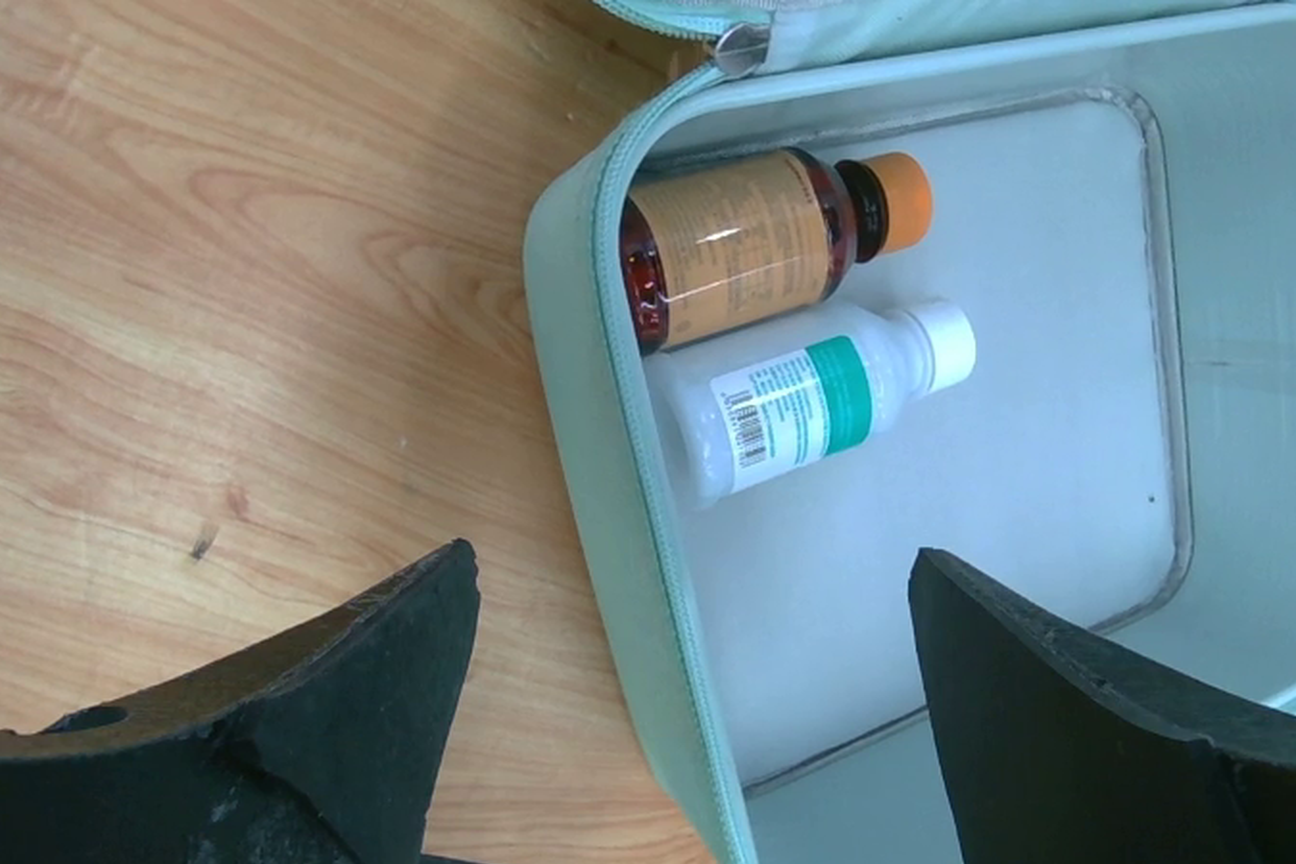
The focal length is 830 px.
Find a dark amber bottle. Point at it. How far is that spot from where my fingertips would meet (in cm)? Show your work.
Where the fingertips would meet: at (692, 566), depth ≈ 14.9 cm
Dark amber bottle: at (744, 235), depth ≈ 21.1 cm
Ahead = object depth - fingertip depth = 21.1 - 14.9 = 6.2 cm
Right of the fingertips ≈ 1.2 cm
Down from the fingertips ≈ -7.7 cm
Total distance = sqrt(ahead^2 + right^2 + down^2) = sqrt(6.2^2 + 1.2^2 + (-7.7)^2) = 10.0 cm
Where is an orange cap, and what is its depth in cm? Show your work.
Pixel: (909, 192)
Edges: (893, 155), (910, 245)
Span in the image = sqrt((910 - 893)^2 + (245 - 155)^2) = 92 px
Physical span ≈ 2.6 cm
Depth = focal length * physical span / span in the image = 830 * 2.6 / 92 = 23.5 cm
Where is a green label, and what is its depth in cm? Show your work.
Pixel: (845, 392)
Edges: (832, 339), (853, 447)
Span in the image = sqrt((853 - 832)^2 + (447 - 339)^2) = 110 px
Physical span ≈ 3.1 cm
Depth = focal length * physical span / span in the image = 830 * 3.1 / 110 = 23.4 cm
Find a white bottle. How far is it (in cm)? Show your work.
Pixel: (772, 394)
Edges: (794, 314), (836, 452)
Span in the image = sqrt((836 - 794)^2 + (452 - 314)^2) = 144 px
Physical span ≈ 4.0 cm
Depth = focal length * physical span / span in the image = 830 * 4.0 / 144 = 23.1 cm
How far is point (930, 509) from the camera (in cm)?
29.8
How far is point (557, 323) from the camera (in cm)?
20.5
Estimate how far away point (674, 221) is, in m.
0.205
